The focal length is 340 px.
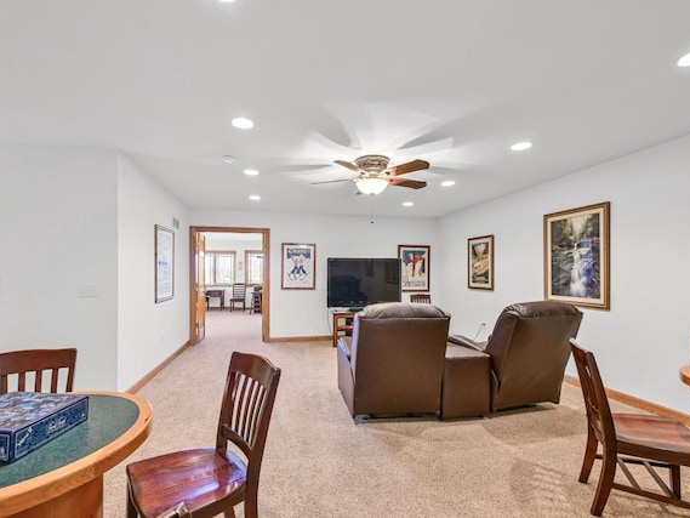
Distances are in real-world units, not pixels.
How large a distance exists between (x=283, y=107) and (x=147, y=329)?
2.99m

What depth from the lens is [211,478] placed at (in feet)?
4.41

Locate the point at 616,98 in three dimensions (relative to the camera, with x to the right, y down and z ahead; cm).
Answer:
(180, -107, 237)

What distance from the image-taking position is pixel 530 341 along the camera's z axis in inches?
114

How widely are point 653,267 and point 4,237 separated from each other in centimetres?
578

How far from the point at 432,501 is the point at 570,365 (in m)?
3.09

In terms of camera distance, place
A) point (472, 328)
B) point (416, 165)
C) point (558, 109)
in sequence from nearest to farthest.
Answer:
point (558, 109) → point (416, 165) → point (472, 328)

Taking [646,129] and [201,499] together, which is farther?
[646,129]

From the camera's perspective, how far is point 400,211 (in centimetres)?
639

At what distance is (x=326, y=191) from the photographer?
15.5 ft

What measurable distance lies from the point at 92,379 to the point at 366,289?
169 inches

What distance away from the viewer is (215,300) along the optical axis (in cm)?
1130

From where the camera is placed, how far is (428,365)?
2.88m

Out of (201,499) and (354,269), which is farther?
(354,269)

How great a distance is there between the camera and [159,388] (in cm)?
367

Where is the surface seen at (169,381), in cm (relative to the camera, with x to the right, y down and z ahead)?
(-207, 144, 392)

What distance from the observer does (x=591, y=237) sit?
3.85m

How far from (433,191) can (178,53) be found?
3752 mm

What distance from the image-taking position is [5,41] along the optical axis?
5.34 feet

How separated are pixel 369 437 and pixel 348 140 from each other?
2422 mm

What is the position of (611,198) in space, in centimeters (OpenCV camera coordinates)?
(272, -62, 366)

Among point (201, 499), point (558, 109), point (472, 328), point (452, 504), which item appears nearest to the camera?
point (201, 499)

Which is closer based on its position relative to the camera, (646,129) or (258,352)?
(646,129)
